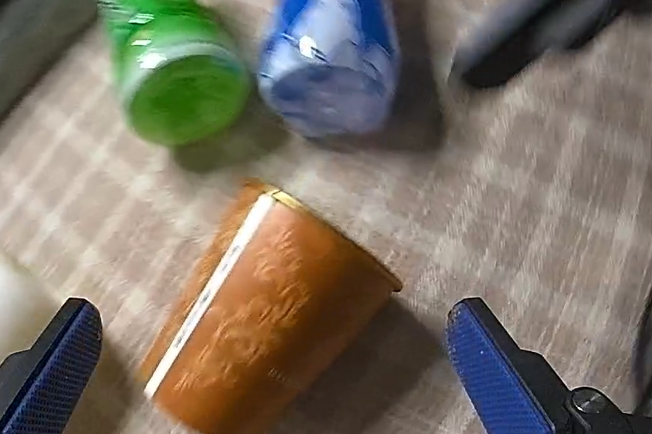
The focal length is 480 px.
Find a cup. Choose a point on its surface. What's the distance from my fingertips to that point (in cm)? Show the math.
Where the fingertips would meet: at (274, 297), depth ≈ 13.1 cm
Cup: at (281, 291), depth ≈ 15.0 cm
Forward = object depth - fingertip depth = 15.0 - 13.1 = 1.9 cm
Right of the fingertips ≈ 0.2 cm
Down from the fingertips ≈ 0.3 cm
Total distance = sqrt(forward^2 + right^2 + down^2) = sqrt(1.9^2 + 0.2^2 + 0.3^2) = 1.9 cm
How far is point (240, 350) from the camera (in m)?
0.151
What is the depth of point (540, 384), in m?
0.074
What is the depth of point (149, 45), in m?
0.224
